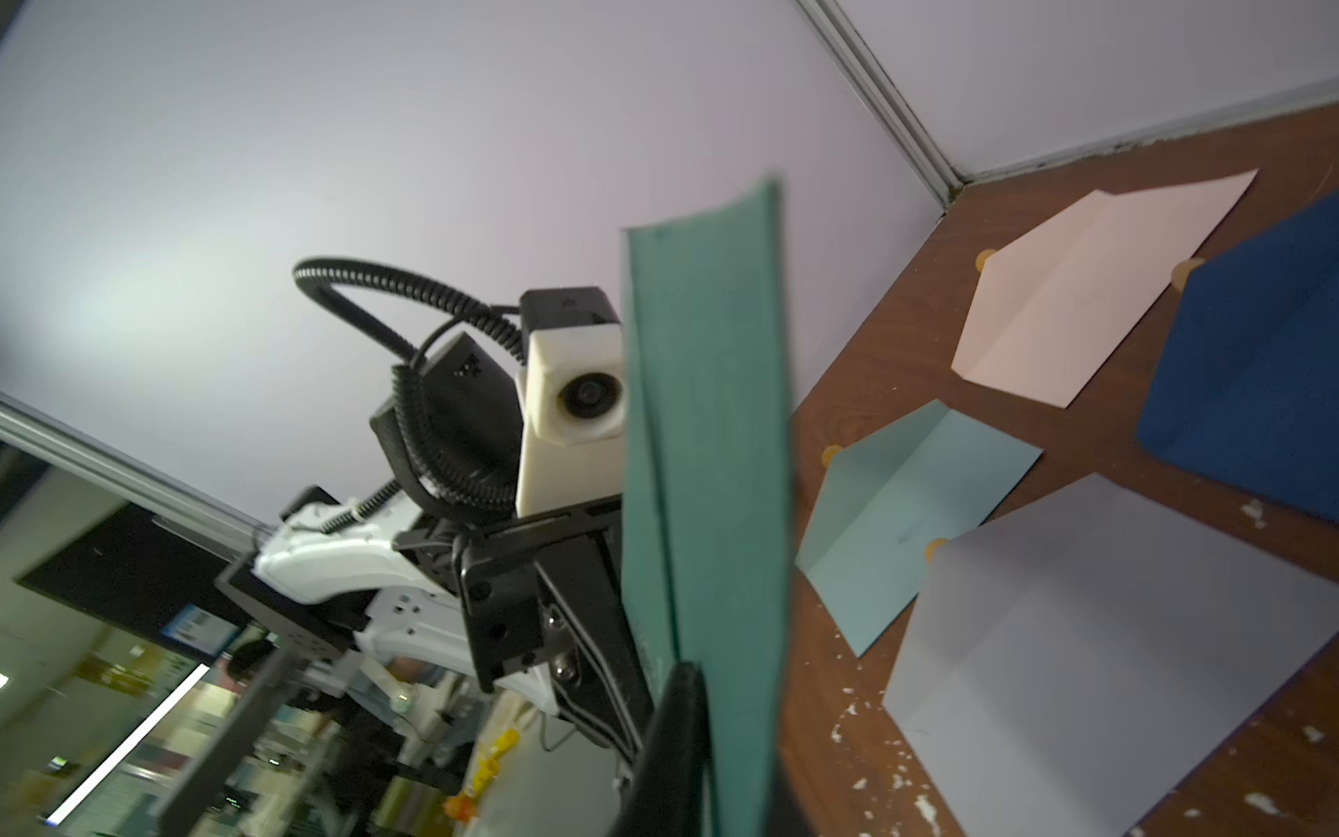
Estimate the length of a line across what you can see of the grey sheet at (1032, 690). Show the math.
Physical size ≈ 23.7 cm
Opposite edges: (935, 782), (1207, 526)
Apparent size = √((1207 − 935)² + (782 − 526)²) = 374 px
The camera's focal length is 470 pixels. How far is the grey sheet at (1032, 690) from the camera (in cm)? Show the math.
Distance from the camera = focal length × physical size / apparent size = 470 × 23.7 / 374 = 29.8 cm
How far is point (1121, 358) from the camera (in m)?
0.39
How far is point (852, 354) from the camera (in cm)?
75.8
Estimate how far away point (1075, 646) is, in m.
0.31
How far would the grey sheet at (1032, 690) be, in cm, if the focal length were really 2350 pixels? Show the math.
Distance from the camera = focal length × physical size / apparent size = 2350 × 23.7 / 374 = 148.9 cm
